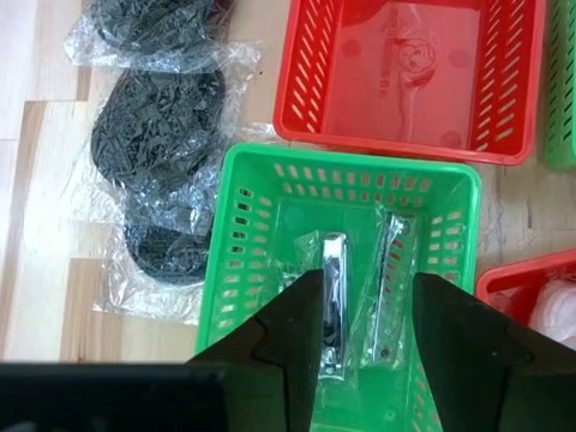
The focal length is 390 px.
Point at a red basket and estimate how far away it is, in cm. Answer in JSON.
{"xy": [409, 79], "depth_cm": 23.0}
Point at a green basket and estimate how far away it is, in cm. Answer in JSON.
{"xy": [295, 192], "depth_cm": 21.5}
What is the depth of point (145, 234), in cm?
22.4
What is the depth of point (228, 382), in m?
0.037
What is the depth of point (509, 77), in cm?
18.6
